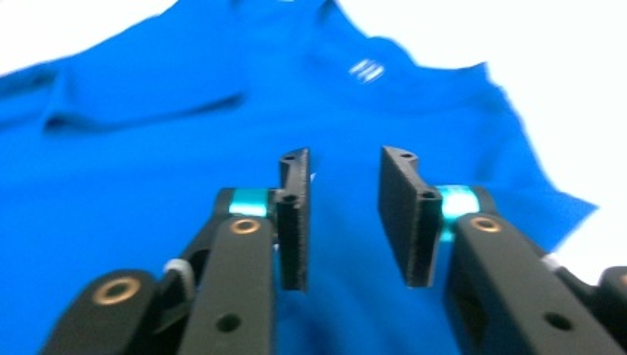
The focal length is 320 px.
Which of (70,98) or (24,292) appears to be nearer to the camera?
(24,292)

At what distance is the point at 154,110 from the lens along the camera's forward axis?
0.643 feet

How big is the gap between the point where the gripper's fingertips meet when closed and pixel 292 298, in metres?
0.048

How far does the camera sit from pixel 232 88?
203 millimetres

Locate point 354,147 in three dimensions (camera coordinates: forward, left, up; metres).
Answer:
(0.169, -0.022, 0.016)

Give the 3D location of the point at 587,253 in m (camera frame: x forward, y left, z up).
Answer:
(0.134, -0.115, -0.032)

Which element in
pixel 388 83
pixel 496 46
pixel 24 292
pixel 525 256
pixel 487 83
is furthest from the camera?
pixel 496 46

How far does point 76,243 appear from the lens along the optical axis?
0.151m

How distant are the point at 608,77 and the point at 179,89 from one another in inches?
10.22

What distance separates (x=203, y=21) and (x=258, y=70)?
3.01 inches

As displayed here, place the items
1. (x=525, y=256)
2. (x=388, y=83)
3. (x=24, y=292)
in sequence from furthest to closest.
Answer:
(x=388, y=83) → (x=24, y=292) → (x=525, y=256)

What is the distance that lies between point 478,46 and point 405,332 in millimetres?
188

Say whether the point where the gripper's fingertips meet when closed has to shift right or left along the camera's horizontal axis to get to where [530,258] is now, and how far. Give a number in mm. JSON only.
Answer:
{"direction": "right", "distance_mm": 32}

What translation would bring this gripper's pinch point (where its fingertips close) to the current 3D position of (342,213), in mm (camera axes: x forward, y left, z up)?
(36, -5, -10)

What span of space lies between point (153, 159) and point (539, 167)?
0.195 meters

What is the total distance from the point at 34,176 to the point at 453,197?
211mm

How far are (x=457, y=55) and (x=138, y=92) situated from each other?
0.680ft

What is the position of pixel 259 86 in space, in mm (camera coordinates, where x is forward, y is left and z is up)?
(202, 34, 57)

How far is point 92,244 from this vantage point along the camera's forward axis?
150 mm

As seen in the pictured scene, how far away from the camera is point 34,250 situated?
0.495 feet

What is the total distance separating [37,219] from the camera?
160 millimetres

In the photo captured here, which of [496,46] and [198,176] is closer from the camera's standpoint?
[198,176]

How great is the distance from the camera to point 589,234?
0.138 metres

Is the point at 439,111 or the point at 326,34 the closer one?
the point at 439,111

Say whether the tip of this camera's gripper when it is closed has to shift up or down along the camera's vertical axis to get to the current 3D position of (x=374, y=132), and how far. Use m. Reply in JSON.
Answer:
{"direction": "up", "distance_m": 0.030}

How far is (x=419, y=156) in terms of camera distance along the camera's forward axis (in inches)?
6.36

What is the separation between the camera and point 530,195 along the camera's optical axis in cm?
14.0
